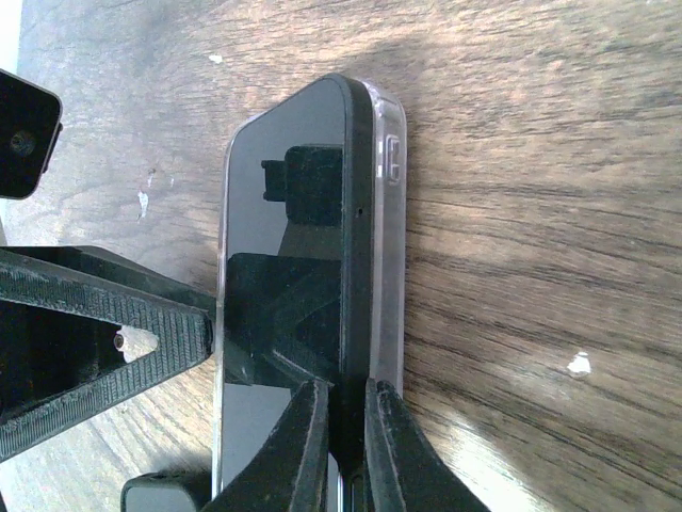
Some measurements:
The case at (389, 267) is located 3.3 cm from the end effector's fingertips.
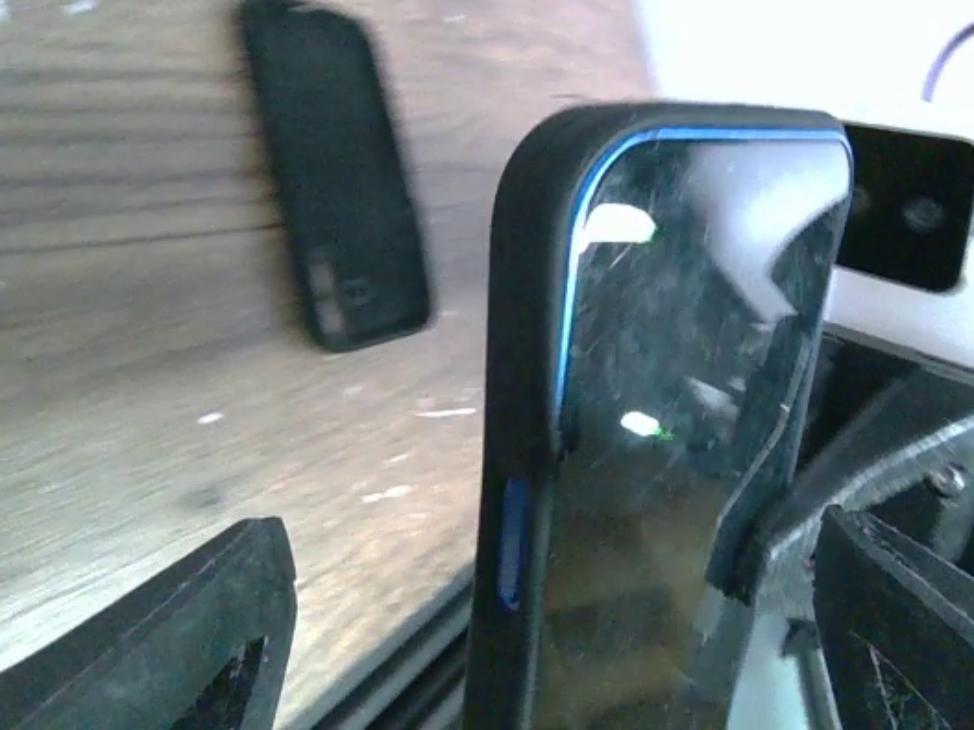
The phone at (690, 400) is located 3.1 cm from the end effector's fingertips.
